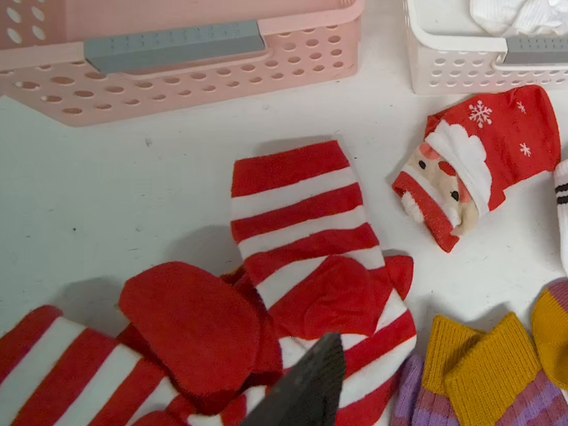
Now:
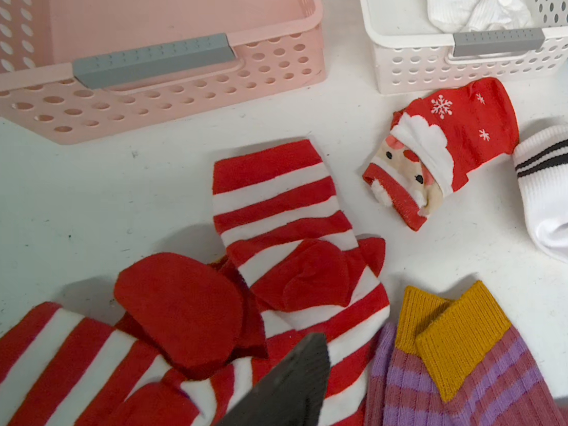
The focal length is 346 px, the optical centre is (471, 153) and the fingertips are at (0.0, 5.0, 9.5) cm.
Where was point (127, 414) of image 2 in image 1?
out of view
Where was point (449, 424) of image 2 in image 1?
out of view
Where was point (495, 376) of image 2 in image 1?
[525, 422]
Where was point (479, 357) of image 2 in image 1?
[509, 400]
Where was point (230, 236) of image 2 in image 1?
[248, 247]
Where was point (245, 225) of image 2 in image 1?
[264, 234]
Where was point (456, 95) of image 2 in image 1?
[496, 101]
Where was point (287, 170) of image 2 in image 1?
[312, 174]
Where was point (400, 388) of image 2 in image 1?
out of view
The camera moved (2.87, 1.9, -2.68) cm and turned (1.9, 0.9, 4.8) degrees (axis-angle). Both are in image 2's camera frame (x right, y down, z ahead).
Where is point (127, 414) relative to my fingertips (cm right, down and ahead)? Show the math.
In image 1: out of view, so can't triangulate
Depth ≈ 18.3 cm
Right of the camera ≈ -18.3 cm
Down from the camera ≈ 13.0 cm
Offset = (right, down, depth) − fingertips = (-18.3, 13.0, 18.3) − (0.0, 5.0, 9.5) = (-18.3, 8.0, 8.8) cm
Between the fingers? no
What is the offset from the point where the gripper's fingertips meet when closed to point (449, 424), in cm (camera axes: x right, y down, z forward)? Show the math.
In image 1: out of view, so can't triangulate
Depth ≈ 22.3 cm
Right of the camera ≈ -1.4 cm
Down from the camera ≈ 16.4 cm
Offset = (right, down, depth) − fingertips = (-1.4, 16.4, 22.3) − (0.0, 5.0, 9.5) = (-1.4, 11.4, 12.8) cm
Between the fingers? no
